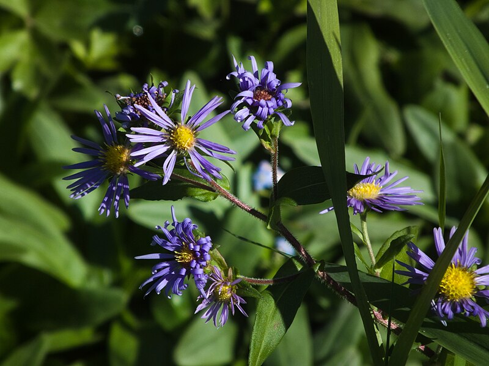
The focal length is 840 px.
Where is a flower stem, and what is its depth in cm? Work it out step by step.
Location: (274, 166)
Edge pixels: (274, 199), (275, 136)
Size in the image = sqrt((275 - 274)**2 + (199 - 136)**2) = 63 px
Physical size ~ 2.1 cm
Depth = focal length * physical size / size in the image = 840 * 2.1 / 63 = 28.0 cm
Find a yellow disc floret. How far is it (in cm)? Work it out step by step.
Location: (458, 283)
Edge pixels: (442, 294), (473, 272)
Size in the image = sqrt((473 - 442)**2 + (294 - 272)**2) = 38 px
Physical size ~ 1.2 cm
Depth = focal length * physical size / size in the image = 840 * 1.2 / 38 = 26.5 cm
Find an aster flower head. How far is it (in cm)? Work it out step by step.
Location: (104, 168)
Edge pixels: (104, 104), (107, 215)
Size in the image = sqrt((107 - 104)**2 + (215 - 104)**2) = 111 px
Physical size ~ 3.8 cm
Depth = focal length * physical size / size in the image = 840 * 3.8 / 111 = 28.8 cm
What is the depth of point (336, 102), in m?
0.26
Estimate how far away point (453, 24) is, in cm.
26.7
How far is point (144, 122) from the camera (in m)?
0.29
